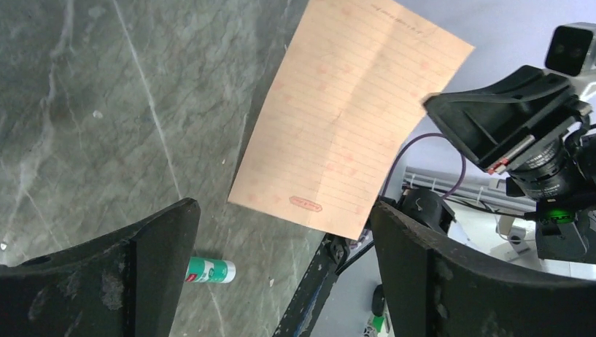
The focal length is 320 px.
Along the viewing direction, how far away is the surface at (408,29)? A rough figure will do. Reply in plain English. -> Looks like 10 in.
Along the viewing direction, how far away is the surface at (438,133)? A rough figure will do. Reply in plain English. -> Looks like 28 in.
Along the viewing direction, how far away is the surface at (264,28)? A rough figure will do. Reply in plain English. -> Looks like 11 in.
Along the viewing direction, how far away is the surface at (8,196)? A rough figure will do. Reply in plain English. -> Looks like 6 in.
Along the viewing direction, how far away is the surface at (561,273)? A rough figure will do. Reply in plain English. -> Looks like 15 in.
